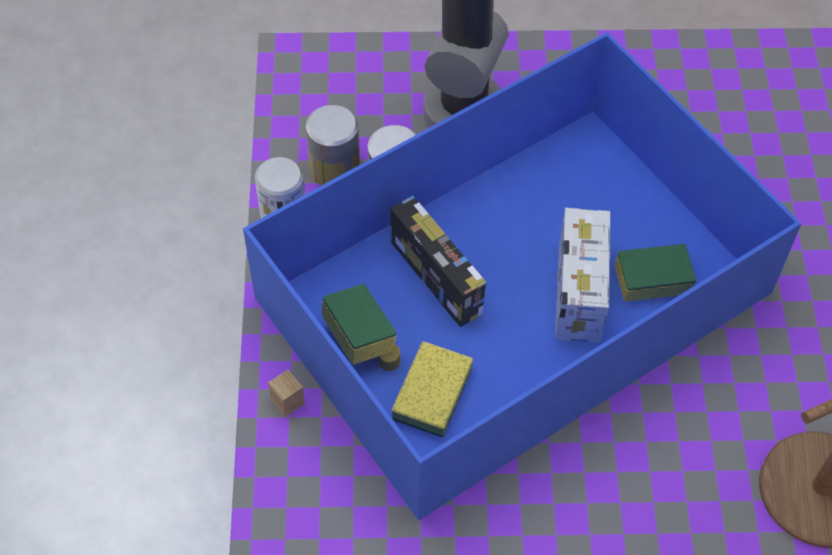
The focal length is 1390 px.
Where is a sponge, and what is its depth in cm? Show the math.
Pixel: (358, 323)
Opposite edges: (338, 291), (378, 355)
Apparent span = √((378 - 338)² + (355 - 291)²) = 75 px
True span ≈ 10.4 cm
Distance = focal length · true span / apparent span = 1390 · 10.4 / 75 = 192.7 cm
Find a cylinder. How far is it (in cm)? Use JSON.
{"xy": [390, 360], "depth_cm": 183.7}
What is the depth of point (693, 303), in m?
1.77
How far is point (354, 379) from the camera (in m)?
1.67
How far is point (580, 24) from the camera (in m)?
3.14
